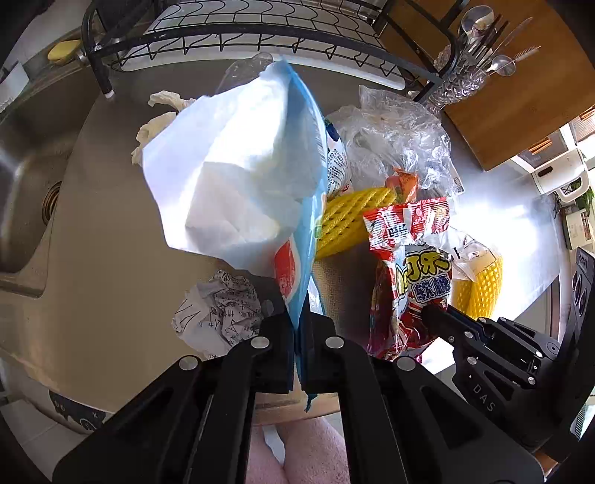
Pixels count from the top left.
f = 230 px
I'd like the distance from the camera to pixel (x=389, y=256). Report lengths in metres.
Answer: 0.136 m
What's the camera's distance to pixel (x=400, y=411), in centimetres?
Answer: 4.8 cm
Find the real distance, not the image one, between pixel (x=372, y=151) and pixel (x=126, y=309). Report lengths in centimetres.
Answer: 23.5 cm
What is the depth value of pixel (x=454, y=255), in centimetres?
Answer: 16.0 cm
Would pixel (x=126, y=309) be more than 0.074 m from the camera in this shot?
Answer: Yes
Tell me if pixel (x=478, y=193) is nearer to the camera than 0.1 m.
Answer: No
